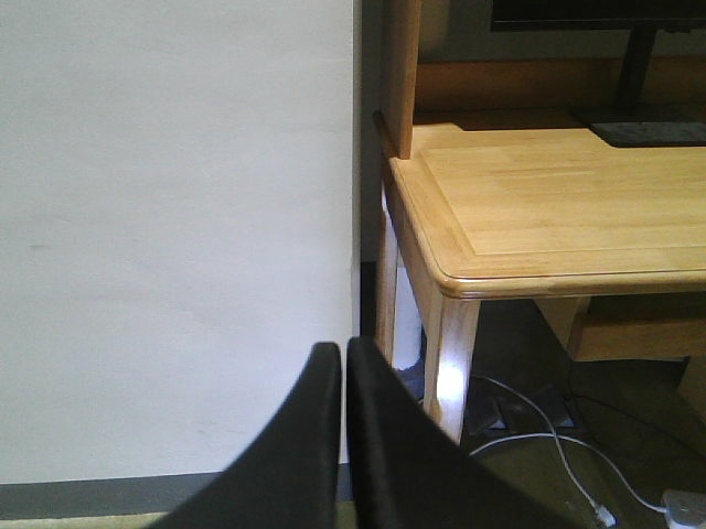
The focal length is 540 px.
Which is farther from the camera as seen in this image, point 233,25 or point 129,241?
point 129,241

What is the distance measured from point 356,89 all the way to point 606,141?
0.382 meters

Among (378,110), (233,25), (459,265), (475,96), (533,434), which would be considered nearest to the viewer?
(459,265)

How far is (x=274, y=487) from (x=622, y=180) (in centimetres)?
71.6

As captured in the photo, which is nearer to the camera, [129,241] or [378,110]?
[129,241]

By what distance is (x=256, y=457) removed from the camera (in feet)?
0.244

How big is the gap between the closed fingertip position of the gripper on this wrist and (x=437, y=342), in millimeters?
466

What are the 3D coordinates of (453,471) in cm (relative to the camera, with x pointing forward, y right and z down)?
(7.1, 1.4, 2.9)

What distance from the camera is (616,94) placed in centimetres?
90.4

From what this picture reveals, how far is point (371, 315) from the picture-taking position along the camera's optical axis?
1.157m

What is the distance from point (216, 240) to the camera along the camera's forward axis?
791 millimetres

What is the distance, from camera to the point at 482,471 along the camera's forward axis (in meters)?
0.071

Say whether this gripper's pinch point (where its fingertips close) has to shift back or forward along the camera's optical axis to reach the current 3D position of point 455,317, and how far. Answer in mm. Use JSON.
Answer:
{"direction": "forward", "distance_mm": 423}

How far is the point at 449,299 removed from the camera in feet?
1.729

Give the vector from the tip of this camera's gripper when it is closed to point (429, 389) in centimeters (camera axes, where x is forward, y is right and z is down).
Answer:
(49.9, 9.8, 13.6)

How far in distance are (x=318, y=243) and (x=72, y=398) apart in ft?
1.658

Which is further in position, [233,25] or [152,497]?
[152,497]

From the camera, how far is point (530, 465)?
1179mm

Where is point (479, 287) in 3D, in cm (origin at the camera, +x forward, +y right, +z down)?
(50.1, 12.5, 4.1)

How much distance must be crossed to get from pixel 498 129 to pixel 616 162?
185 millimetres

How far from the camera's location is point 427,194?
0.656m

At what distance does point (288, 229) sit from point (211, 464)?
0.512 metres

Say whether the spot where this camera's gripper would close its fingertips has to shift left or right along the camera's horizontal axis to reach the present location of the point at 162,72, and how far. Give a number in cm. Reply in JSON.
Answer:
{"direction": "left", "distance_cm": 21.9}

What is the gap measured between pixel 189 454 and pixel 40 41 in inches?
28.51

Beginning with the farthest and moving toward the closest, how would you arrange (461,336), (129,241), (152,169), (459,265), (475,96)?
(475,96) → (129,241) → (152,169) → (461,336) → (459,265)

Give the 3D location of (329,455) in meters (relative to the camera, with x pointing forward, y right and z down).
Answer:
(0.075, -0.002, 0.029)

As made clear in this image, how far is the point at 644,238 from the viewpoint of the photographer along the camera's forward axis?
56.0 centimetres
